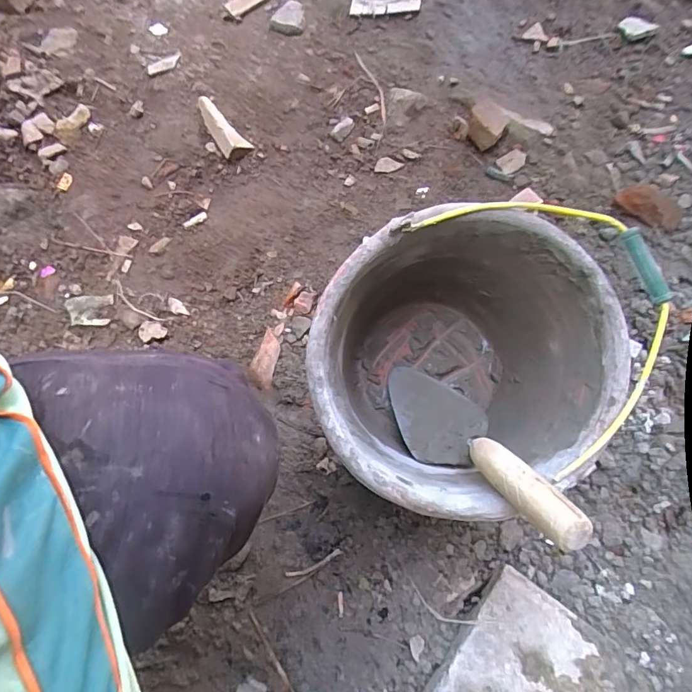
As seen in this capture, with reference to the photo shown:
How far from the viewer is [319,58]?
85.5cm

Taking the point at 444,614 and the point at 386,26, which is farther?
the point at 386,26

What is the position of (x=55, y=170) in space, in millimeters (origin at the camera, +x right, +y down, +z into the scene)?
(-479, -289, 776)

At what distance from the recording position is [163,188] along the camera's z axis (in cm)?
76.6

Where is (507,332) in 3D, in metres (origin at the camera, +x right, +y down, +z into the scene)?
(0.197, -0.016, 0.577)

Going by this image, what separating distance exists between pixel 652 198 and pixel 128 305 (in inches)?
30.02

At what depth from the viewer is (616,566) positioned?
1.696 ft

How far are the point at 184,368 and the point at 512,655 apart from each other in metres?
0.432

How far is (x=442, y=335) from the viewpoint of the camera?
618mm

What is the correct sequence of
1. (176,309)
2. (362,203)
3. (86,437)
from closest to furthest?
(86,437) → (176,309) → (362,203)

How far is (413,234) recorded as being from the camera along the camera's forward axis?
0.435 m

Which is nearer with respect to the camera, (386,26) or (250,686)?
(250,686)

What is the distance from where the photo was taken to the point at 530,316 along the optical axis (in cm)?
52.8

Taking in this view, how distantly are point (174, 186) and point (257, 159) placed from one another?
141mm

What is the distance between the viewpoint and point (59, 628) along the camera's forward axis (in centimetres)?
20.2

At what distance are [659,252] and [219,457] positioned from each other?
2.256ft

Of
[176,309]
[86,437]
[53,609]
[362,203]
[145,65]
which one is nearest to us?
[53,609]

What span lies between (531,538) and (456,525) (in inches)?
3.31

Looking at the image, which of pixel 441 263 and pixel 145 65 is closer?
pixel 441 263

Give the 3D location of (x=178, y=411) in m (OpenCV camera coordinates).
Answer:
(-0.092, 0.036, 0.258)

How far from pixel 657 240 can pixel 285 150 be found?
1.925ft

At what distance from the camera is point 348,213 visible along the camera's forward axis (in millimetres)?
745

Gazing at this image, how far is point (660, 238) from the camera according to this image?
679 millimetres
